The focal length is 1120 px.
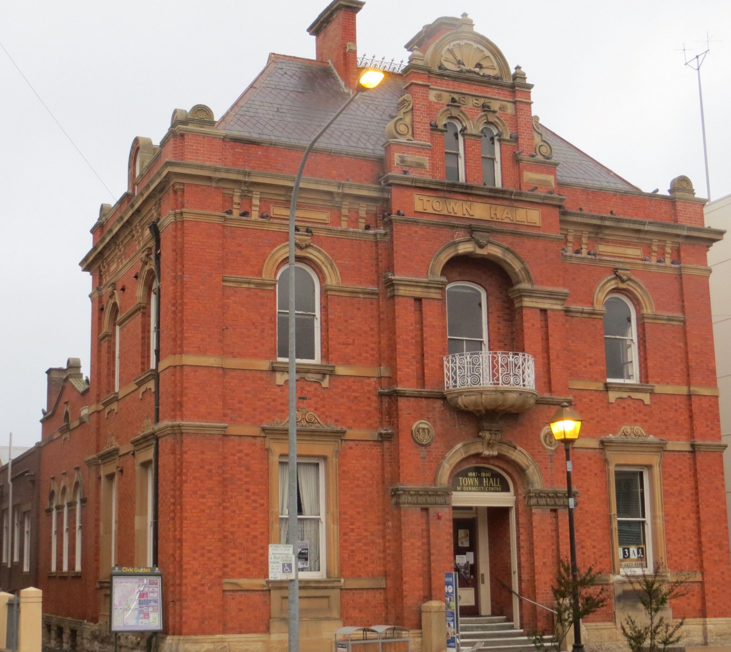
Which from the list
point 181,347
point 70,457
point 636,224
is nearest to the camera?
point 181,347

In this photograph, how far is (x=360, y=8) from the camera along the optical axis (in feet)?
105

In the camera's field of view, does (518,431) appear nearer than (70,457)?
Yes

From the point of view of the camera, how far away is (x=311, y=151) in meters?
25.4

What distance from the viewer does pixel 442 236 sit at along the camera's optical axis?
2569 centimetres

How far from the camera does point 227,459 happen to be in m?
23.1

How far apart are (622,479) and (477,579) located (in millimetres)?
4348

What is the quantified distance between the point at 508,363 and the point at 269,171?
6.80 m

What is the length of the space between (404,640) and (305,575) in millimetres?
2822

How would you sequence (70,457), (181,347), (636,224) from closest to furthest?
(181,347) → (636,224) → (70,457)

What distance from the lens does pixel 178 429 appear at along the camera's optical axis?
897 inches

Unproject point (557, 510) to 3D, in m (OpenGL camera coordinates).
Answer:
(4.34, -4.17, -25.28)

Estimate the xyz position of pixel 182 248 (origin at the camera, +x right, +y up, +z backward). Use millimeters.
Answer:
(-3884, 1641, -23719)

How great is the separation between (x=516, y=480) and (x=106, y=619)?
10.6m

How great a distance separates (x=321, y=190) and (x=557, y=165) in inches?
259

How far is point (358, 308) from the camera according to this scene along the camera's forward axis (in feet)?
82.5

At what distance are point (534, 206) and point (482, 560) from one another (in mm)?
8484

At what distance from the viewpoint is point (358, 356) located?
24.9 m

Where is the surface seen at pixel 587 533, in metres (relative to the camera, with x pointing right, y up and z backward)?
(5.15, -4.80, -25.88)

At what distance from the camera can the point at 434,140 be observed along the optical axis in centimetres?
2641

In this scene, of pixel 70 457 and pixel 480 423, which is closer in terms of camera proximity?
pixel 480 423

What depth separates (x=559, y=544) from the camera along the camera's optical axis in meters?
25.1

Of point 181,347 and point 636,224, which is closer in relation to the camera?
point 181,347
